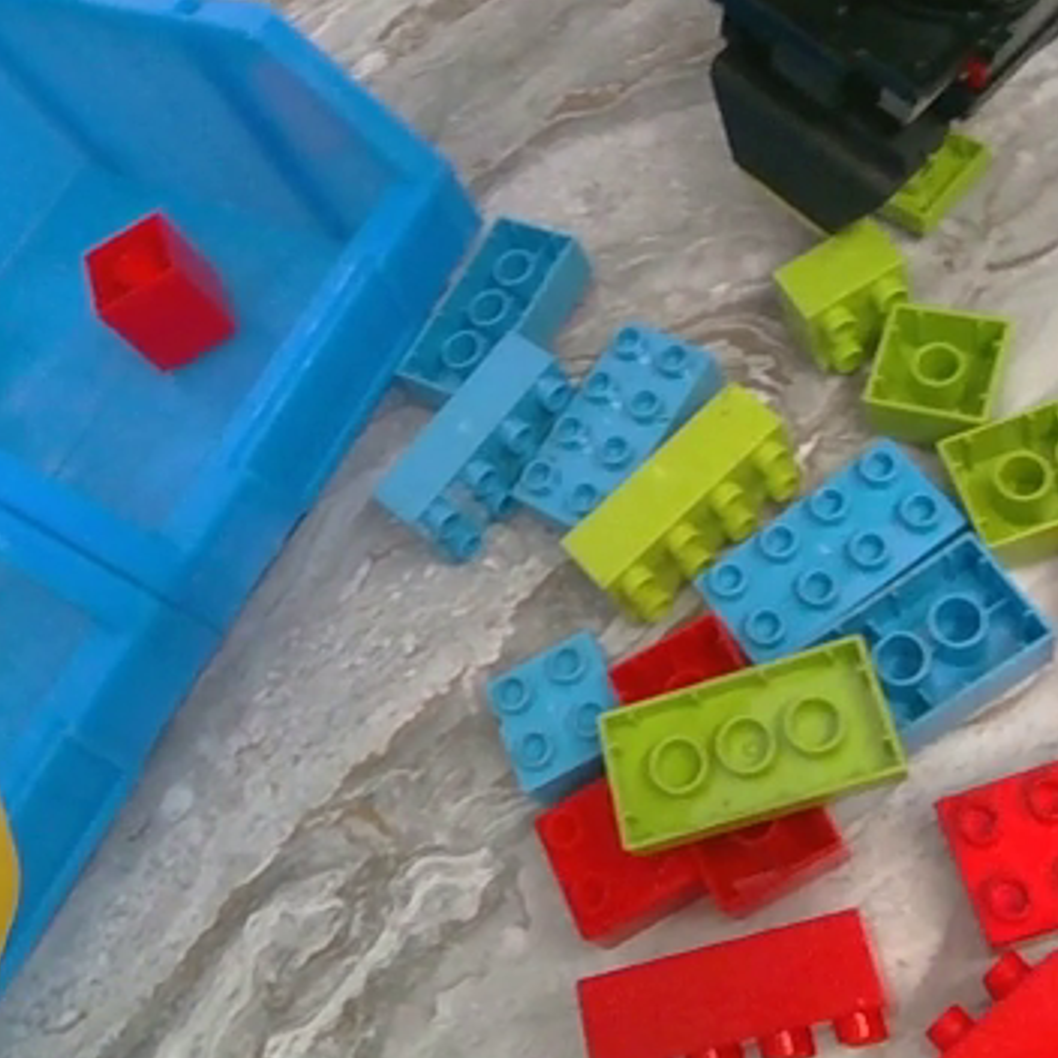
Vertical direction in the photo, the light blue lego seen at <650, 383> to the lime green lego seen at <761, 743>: down.
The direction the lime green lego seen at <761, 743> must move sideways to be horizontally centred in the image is left.
